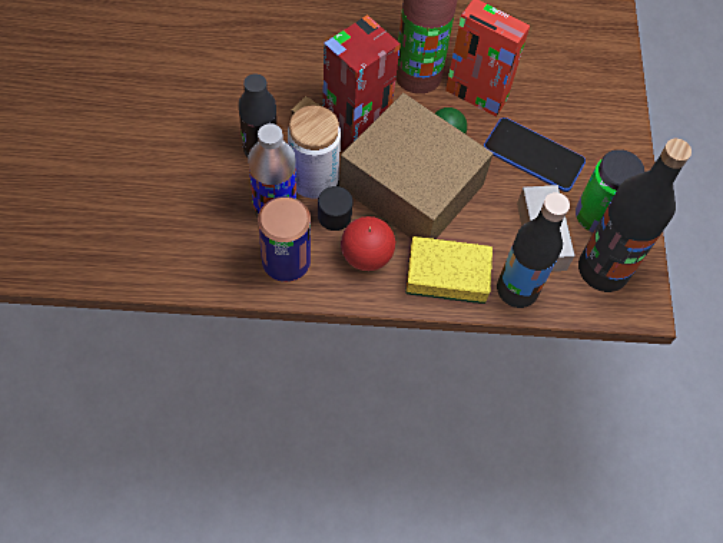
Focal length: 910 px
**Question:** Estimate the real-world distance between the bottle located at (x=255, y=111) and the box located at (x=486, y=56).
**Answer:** ~0.34m

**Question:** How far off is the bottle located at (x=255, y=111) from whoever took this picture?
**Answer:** ~1.22m

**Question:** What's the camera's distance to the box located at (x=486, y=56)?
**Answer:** ~1.29m

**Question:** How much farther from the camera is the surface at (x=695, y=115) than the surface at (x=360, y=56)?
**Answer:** ~1.22m

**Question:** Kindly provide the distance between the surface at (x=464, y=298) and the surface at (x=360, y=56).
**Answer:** ~0.35m

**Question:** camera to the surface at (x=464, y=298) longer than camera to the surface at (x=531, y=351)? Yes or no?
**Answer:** no

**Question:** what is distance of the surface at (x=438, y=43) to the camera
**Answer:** ~1.30m

